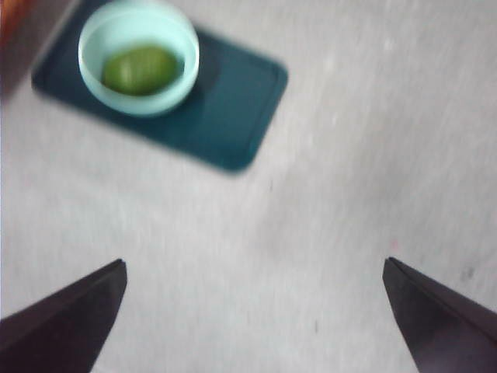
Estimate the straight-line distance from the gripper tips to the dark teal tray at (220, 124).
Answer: about 0.313 m
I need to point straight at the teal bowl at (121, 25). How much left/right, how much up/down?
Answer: left 0.142 m, up 0.096 m
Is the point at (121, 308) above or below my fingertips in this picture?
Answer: below
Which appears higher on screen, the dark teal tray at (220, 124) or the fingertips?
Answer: the dark teal tray at (220, 124)
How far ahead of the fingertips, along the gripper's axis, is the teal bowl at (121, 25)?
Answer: about 0.306 m
